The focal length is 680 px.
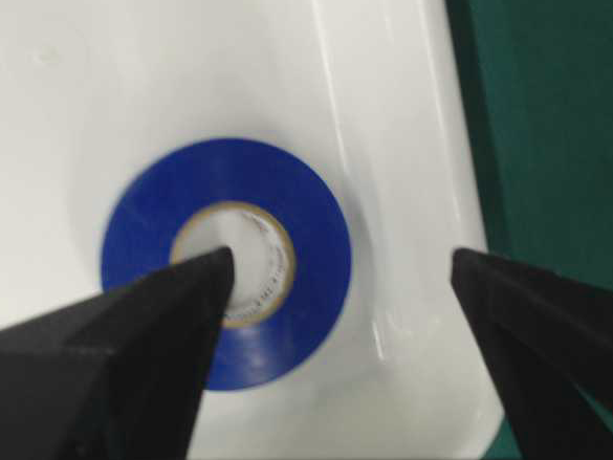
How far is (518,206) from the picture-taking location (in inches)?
9.75

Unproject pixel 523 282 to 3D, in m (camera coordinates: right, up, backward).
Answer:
(0.038, -0.009, -0.119)

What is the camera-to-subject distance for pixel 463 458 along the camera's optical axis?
20.5 cm

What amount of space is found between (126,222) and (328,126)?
7.4 cm

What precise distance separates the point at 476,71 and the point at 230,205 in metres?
0.10

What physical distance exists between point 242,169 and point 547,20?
0.430 feet

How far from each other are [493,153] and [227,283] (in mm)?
132

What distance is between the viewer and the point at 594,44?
256mm

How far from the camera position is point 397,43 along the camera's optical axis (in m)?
0.21

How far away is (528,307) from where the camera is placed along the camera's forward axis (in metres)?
0.12

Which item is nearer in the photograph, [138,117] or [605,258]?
[138,117]

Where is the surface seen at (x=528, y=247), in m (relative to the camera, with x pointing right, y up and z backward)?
(0.081, -0.007, -0.249)

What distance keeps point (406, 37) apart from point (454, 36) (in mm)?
43

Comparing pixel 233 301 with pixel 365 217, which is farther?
pixel 365 217

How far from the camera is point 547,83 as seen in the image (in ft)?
0.82

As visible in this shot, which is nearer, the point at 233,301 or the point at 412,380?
the point at 233,301

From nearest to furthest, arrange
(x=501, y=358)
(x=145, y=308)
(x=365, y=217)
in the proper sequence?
(x=145, y=308) → (x=501, y=358) → (x=365, y=217)

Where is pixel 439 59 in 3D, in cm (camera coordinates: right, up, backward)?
(3.9, 5.0, -19.9)

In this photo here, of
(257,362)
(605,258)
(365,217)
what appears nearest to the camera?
(257,362)

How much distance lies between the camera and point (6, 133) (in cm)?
20.1

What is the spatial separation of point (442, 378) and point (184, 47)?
13.5 centimetres

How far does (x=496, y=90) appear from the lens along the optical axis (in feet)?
0.80

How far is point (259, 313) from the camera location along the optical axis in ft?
0.67
